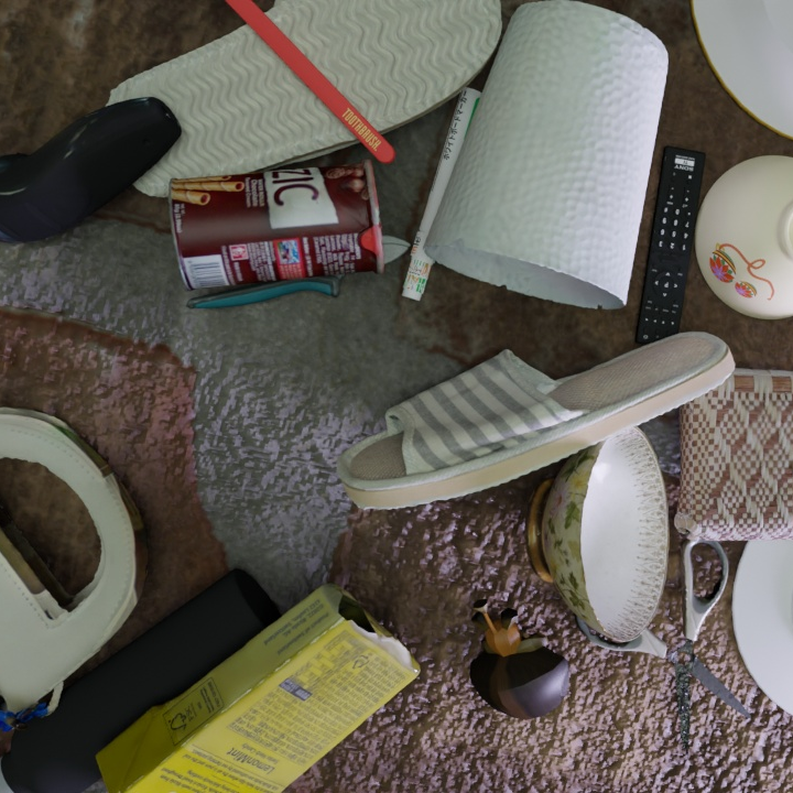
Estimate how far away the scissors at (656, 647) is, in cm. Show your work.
Opposite edges: (716, 541), (687, 748)
Real size parallel to the image plane ~ 15.4 cm
Apparent size = sqrt((716 - 687)**2 + (748 - 541)**2) = 209 px
Focal length ~ 1010 px
Depth = focal length * real size / apparent size = 1010 * 15.4 / 209 = 74.4 cm
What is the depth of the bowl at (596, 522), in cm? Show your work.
Opposite edges: (611, 437), (622, 643)
Real size parallel to the image plane ~ 14.0 cm
Apparent size = sqrt((622 - 611)**2 + (643 - 437)**2) = 206 px
Depth = focal length * real size / apparent size = 1010 * 14.0 / 206 = 68.6 cm
